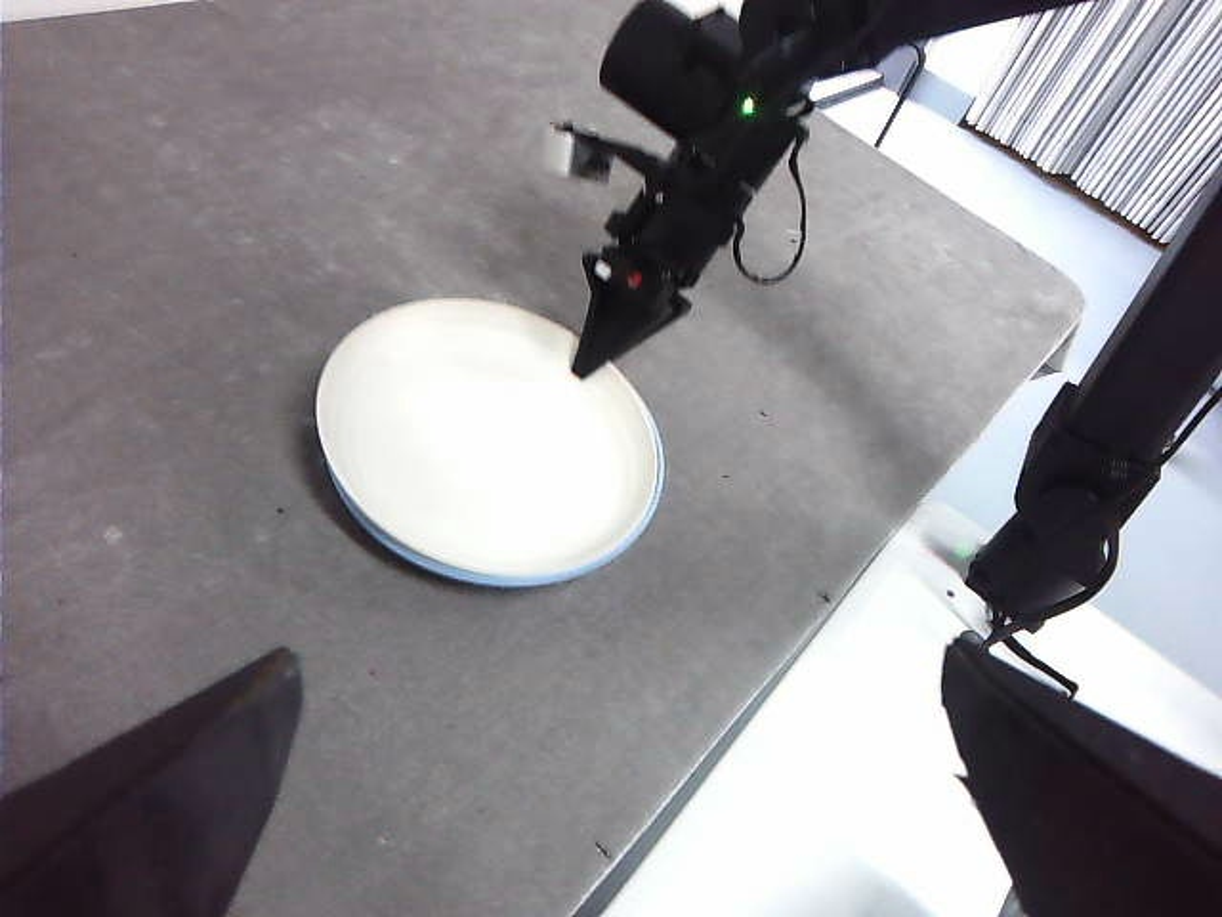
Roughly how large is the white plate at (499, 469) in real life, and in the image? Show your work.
Real size ≈ 20.8 cm
Opposite edges: (316, 409), (660, 477)
Apparent size = sqrt((660 - 316)^2 + (477 - 409)^2) = 351 px
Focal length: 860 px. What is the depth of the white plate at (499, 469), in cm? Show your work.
Distance from the camera = focal length * real size / apparent size = 860 * 20.8 / 351 = 51.0 cm
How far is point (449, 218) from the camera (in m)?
0.699
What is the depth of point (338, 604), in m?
0.451
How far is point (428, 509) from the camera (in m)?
0.495
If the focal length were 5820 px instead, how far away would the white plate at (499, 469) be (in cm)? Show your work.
Distance from the camera = focal length * real size / apparent size = 5820 * 20.8 / 351 = 344.9 cm
